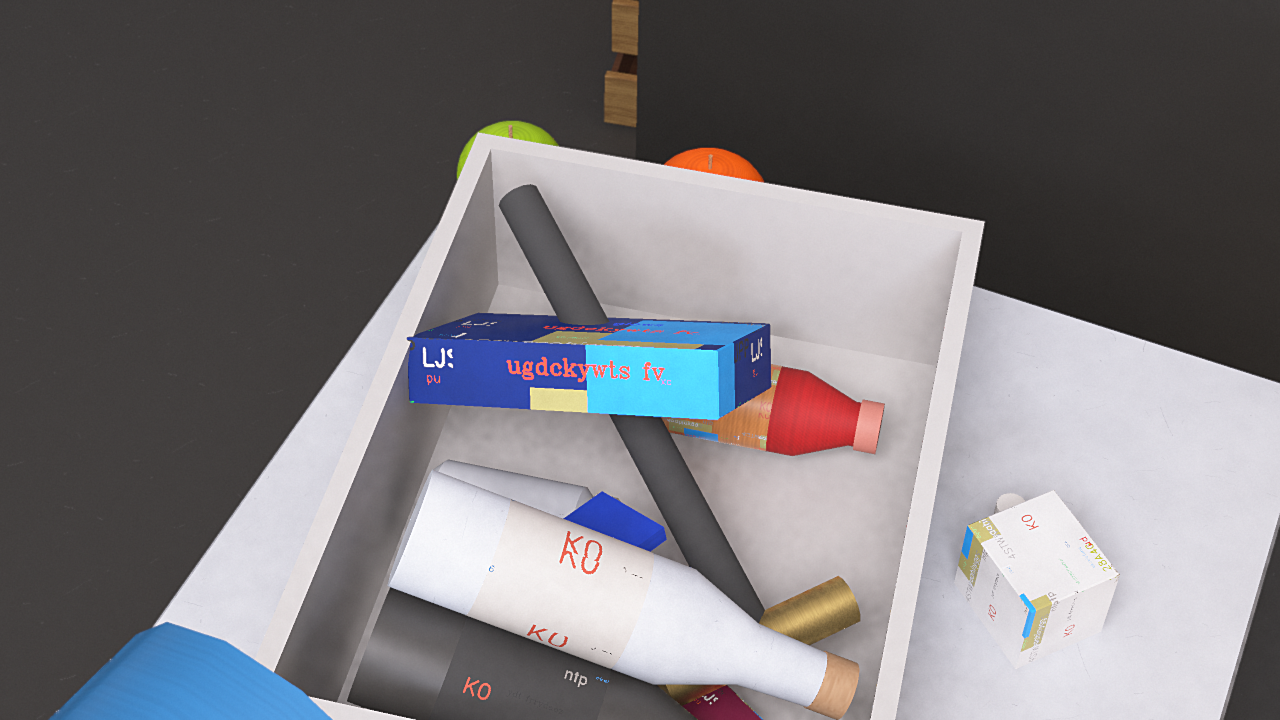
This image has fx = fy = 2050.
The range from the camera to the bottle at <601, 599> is 97.3cm.
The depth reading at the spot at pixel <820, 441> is 117.8cm.
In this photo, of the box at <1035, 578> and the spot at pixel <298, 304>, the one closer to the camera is the box at <1035, 578>.
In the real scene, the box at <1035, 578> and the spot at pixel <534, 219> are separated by 33.9cm, point to point.
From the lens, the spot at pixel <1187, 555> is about 116.7cm away.
